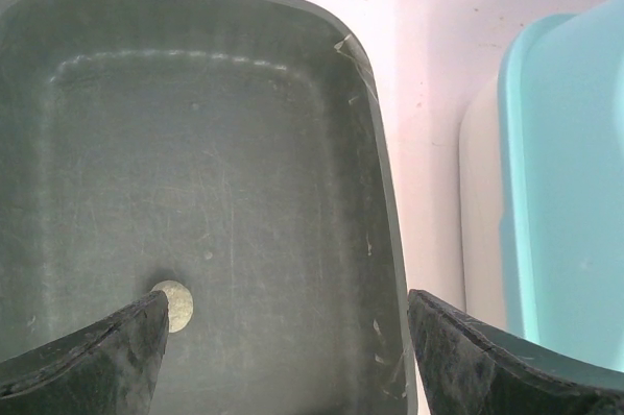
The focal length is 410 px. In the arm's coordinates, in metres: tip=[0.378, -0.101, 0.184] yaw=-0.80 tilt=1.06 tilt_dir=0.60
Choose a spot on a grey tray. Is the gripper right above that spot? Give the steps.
Grey tray: at (193, 143)
Where the gripper would land: (228, 309)
Gap right in the picture ~ -0.029 m
Gap up in the picture ~ 0.128 m
Picture right, in the arm's axes = (cos(yaw), sin(yaw)) = (cos(-0.80), sin(-0.80)) = (0.697, -0.717)
Picture up, in the arm's axes = (-sin(yaw), cos(yaw)) = (0.717, 0.697)
Move = gap right * picture right + gap up * picture up = -0.029 * (0.697, -0.717) + 0.128 * (0.717, 0.697) = (0.072, 0.110) m
New position = tip + move = (0.378, -0.101) + (0.072, 0.110) = (0.450, 0.009) m
Length of the move = sqrt(0.072**2 + 0.110**2) = 0.131 m
Lined up (within 0.02 m)? 0.131 >= 0.02, so no
